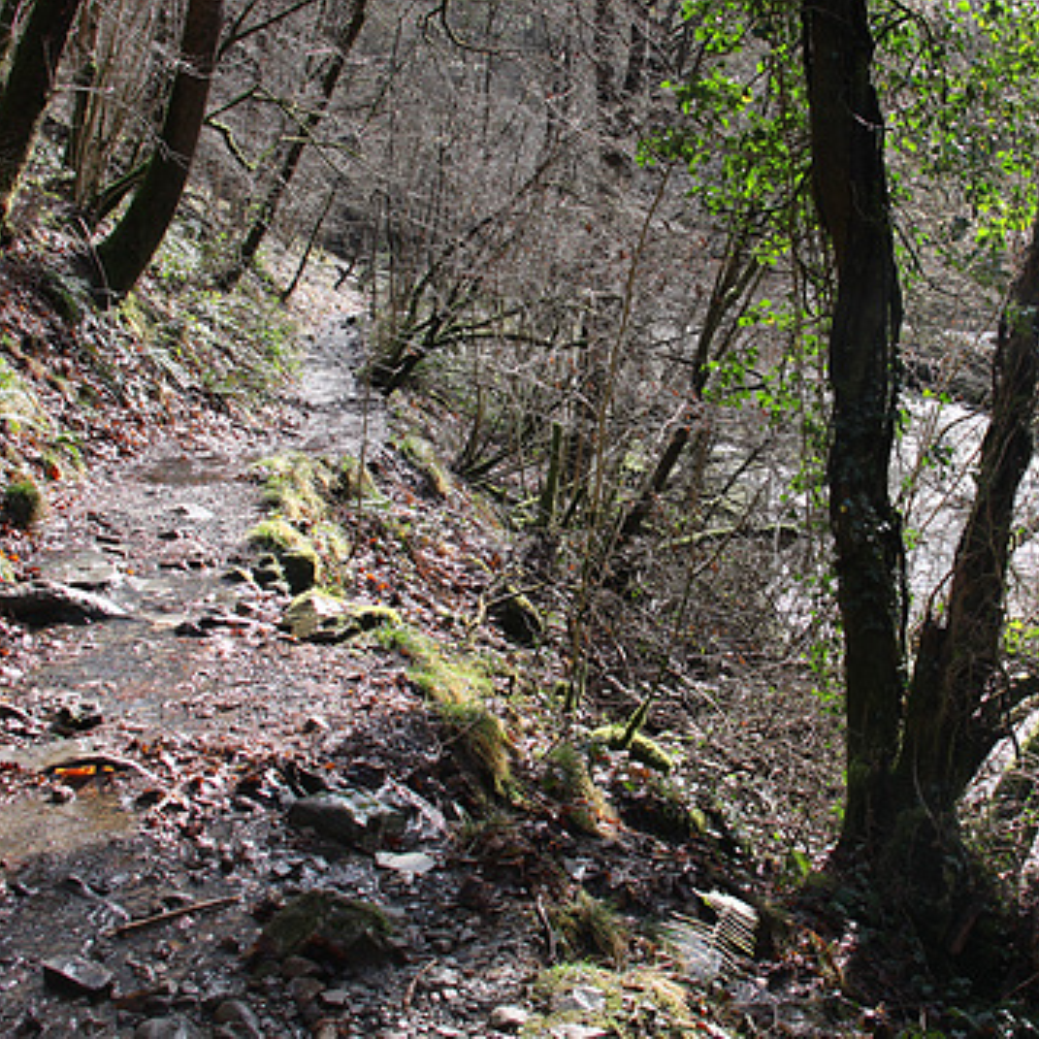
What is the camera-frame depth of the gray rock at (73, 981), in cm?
319.9
